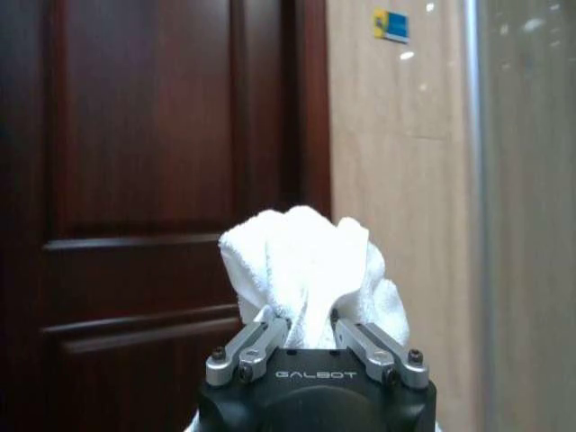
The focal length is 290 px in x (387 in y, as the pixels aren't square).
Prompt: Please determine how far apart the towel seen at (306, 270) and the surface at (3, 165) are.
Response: Close to 70.9 cm.

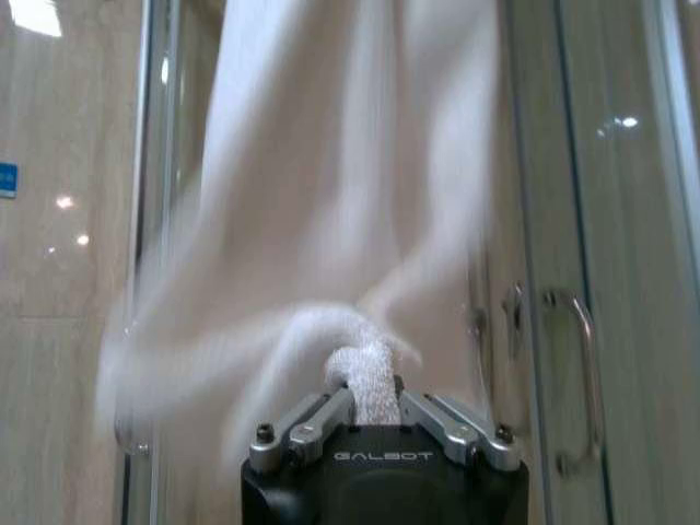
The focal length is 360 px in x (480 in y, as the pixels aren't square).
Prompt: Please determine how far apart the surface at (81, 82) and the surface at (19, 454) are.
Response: Close to 59.9 cm.

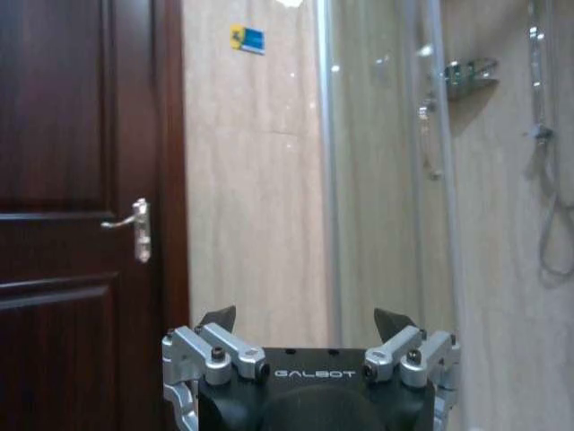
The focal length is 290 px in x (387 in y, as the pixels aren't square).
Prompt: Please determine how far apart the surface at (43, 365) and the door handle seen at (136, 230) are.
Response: Close to 34.5 cm.

